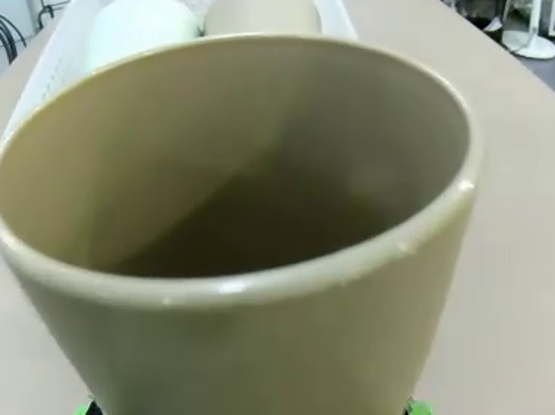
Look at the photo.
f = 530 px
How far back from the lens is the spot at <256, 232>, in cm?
14.4 cm
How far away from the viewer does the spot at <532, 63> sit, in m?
2.724 m
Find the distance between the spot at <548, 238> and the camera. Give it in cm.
29.3 cm
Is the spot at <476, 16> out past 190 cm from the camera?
Yes
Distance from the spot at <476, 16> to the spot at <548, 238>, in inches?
113.1 in
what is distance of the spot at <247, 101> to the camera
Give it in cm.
12.7 cm
